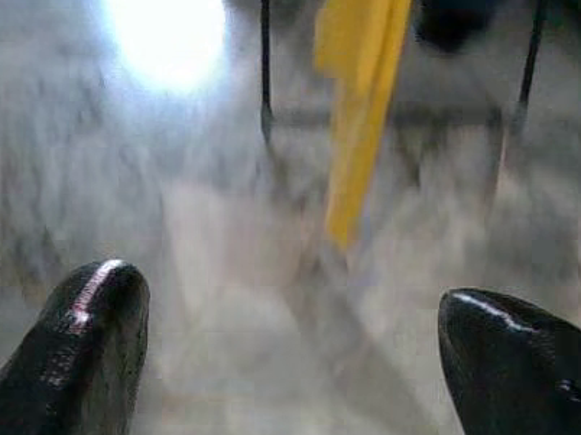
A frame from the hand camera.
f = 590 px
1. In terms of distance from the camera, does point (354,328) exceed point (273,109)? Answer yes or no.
no
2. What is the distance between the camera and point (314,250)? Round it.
105cm
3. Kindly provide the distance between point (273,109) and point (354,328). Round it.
60cm
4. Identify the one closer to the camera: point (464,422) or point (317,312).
point (464,422)
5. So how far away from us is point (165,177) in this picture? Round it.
116cm
